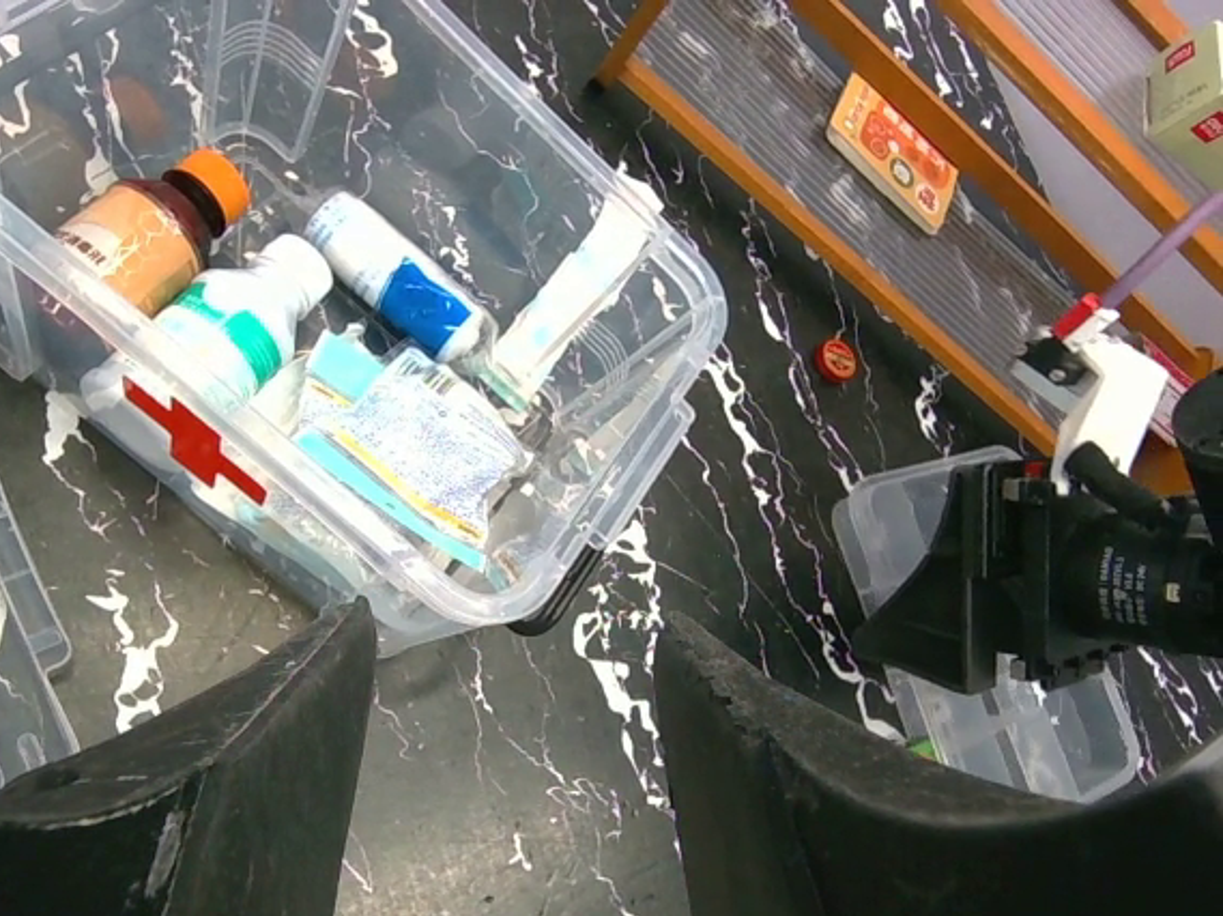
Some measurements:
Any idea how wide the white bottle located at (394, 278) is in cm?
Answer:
3.2 cm
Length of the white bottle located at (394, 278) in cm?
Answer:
8.7 cm
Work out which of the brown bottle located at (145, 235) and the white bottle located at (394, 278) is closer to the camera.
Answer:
The brown bottle
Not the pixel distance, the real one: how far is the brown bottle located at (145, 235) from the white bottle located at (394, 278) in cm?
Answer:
9.8 cm
